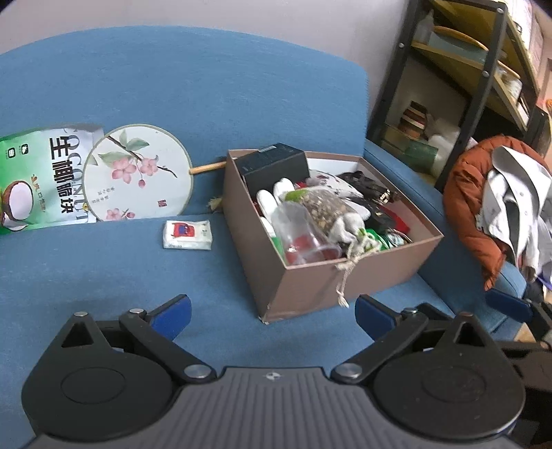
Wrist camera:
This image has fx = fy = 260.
> Which sits in front relative to the camera, the blue sofa seat at <103, 268> or the tissue packet at <187, 235>?
a: the tissue packet
b: the blue sofa seat
b
> Which has more distance from the camera: the brown box at <310, 286> or the black carton at <276, 166>?
a: the black carton
b: the brown box
a
> Length of the tissue packet at <187, 235> (longest side)?
a: 3.5 cm
b: 7.8 cm
c: 0.7 cm
d: 1.6 cm
b
